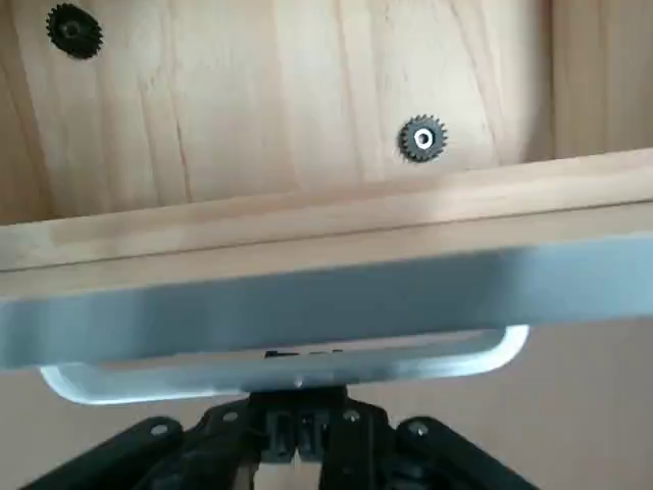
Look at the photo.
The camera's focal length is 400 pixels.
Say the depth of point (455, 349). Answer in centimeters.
12.6
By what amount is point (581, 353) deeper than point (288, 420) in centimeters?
27.4
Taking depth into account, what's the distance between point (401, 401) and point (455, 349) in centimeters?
30.5
